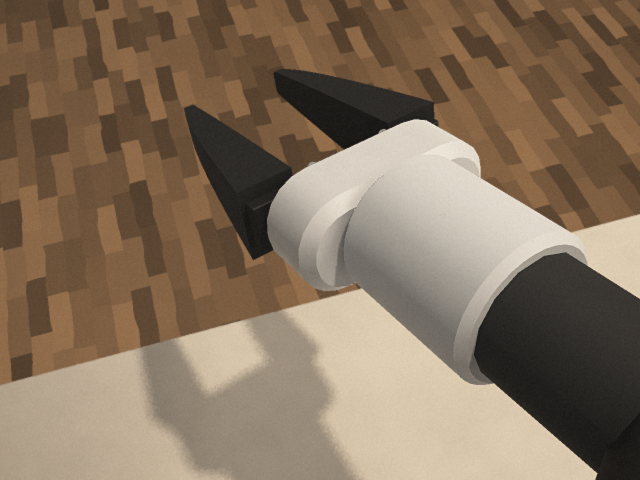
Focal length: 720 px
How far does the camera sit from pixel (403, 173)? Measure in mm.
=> Approx. 247 mm.
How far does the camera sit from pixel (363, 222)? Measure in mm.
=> Approx. 247 mm.
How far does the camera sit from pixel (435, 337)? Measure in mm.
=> Approx. 224 mm.
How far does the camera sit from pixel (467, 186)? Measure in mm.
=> Approx. 237 mm.
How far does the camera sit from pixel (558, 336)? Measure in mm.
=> Approx. 195 mm.
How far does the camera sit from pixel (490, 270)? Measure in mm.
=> Approx. 209 mm.
